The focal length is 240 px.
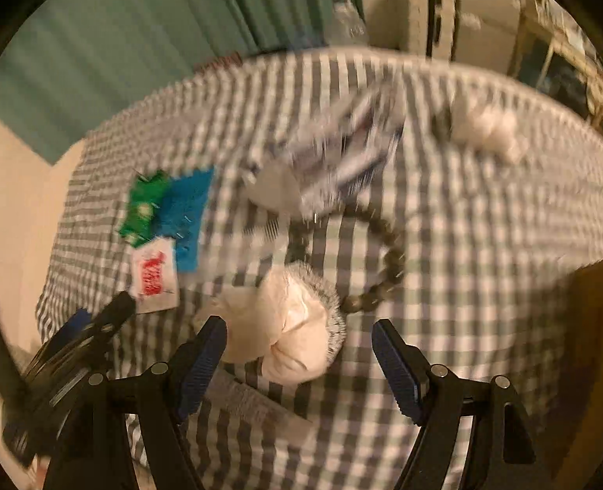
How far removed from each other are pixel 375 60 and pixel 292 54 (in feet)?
0.339

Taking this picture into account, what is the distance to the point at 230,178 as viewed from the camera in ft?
0.613

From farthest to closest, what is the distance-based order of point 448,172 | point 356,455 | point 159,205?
point 159,205 → point 448,172 → point 356,455

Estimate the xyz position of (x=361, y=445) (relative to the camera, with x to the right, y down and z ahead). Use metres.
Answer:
(0.036, 0.117, 0.101)

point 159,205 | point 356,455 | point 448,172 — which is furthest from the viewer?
point 159,205

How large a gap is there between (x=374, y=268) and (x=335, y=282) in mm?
25

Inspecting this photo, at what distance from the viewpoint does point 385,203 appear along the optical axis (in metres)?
0.151

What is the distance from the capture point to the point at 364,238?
0.145 meters

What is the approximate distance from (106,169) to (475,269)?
0.450m

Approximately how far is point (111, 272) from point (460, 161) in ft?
1.116

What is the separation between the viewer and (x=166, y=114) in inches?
10.37

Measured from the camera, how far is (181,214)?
0.621ft

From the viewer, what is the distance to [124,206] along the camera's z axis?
0.220 meters

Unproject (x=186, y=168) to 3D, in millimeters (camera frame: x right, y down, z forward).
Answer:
(-112, -75, 207)

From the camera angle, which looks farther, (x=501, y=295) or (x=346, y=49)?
(x=346, y=49)

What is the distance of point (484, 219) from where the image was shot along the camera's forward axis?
12.9cm

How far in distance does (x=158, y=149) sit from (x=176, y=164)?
0.188 ft

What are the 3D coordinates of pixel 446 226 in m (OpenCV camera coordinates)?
(0.093, -0.013, 0.135)

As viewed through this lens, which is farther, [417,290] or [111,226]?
[111,226]

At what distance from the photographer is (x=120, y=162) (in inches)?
10.12

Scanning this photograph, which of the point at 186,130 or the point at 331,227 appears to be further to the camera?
the point at 186,130

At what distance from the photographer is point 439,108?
170 millimetres

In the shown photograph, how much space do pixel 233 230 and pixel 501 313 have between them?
0.191 meters
